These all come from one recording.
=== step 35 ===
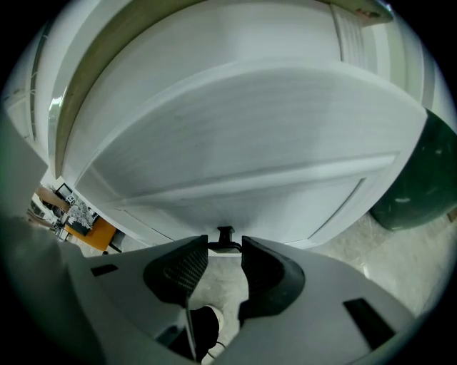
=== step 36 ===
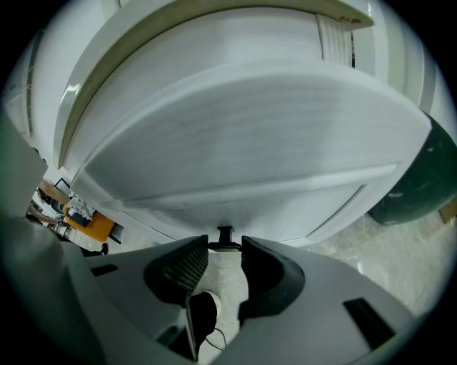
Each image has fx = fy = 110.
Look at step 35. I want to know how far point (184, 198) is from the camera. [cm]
~7.7 centimetres
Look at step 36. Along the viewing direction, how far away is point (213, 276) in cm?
~43.6 centimetres
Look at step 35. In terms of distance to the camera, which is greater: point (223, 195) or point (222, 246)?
Point (222, 246)
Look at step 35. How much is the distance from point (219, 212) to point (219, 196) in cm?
~2.2 centimetres
